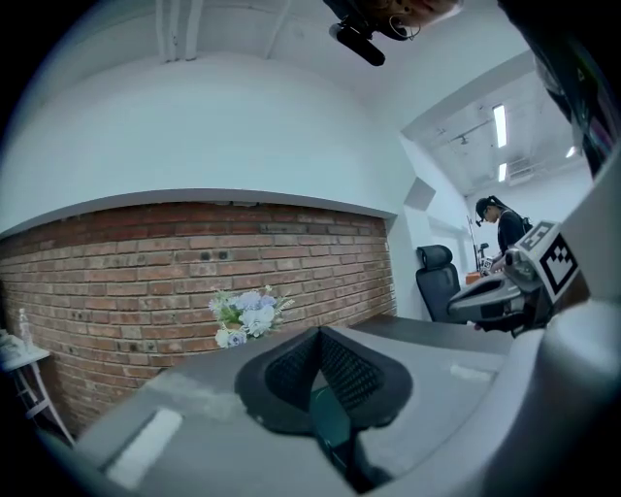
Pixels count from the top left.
Of the spot at 320,290 and the spot at 361,230, the more remote from the camera is the spot at 361,230.
Looking through the camera, the spot at 245,254 is about 57.7 cm away.
Looking through the camera, the spot at 409,189 is about 82.1 cm away.
The distance of the spot at 333,308 from the spot at 310,281 is about 18.9 cm.
The spot at 333,308 lies at roughly 72.4 cm from the camera.
Taking depth into account, the spot at 409,189 and the spot at 403,248 are 39.6 cm apart.
